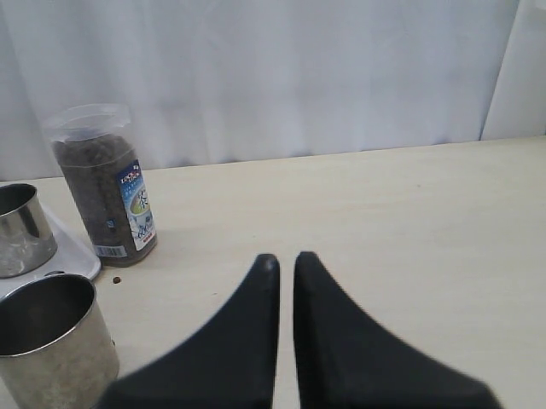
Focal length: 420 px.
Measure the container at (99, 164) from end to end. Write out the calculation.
Physical size ≈ 17.8 cm
Endpoints: (80, 107), (144, 257)
Apparent size = sqrt((144 - 80)^2 + (257 - 107)^2) = 163 px
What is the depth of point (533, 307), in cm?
37.5
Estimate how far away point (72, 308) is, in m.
0.35
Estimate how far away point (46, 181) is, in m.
0.72
